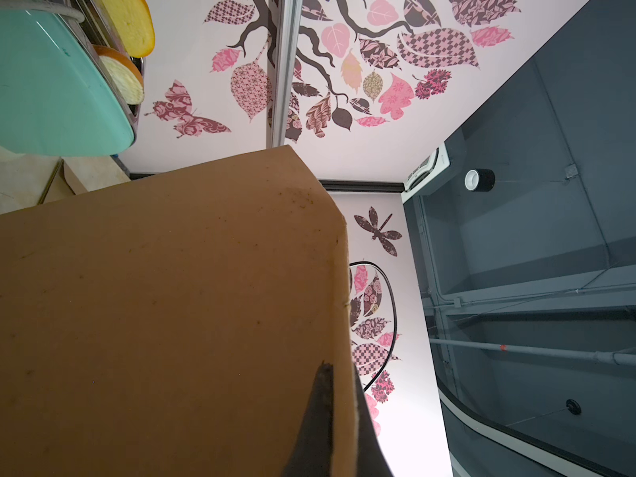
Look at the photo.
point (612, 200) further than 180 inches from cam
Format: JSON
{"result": false}

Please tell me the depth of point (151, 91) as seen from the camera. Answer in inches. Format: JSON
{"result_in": 23.0}

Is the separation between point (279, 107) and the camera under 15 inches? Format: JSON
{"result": false}

